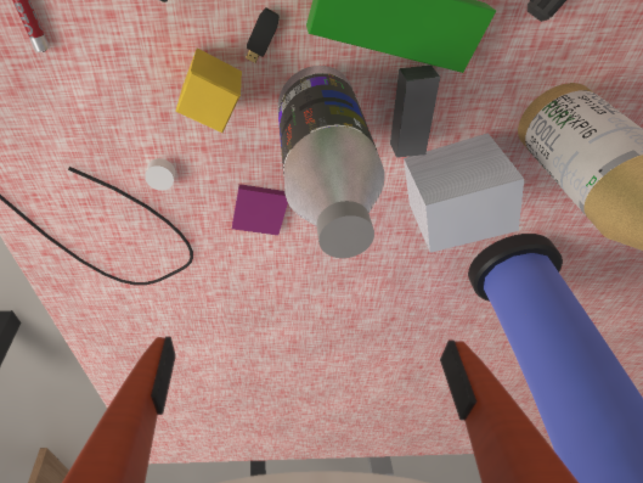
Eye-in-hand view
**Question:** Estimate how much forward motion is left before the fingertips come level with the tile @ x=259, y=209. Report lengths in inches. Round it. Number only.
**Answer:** 10

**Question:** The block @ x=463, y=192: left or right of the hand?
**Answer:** right

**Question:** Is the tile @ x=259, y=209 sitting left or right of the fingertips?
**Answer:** left

